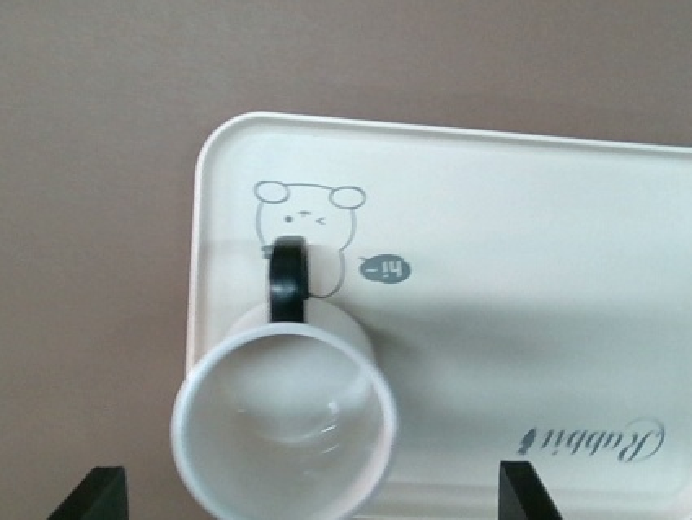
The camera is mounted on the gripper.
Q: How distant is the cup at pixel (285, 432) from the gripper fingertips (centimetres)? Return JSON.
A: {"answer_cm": 19.8}
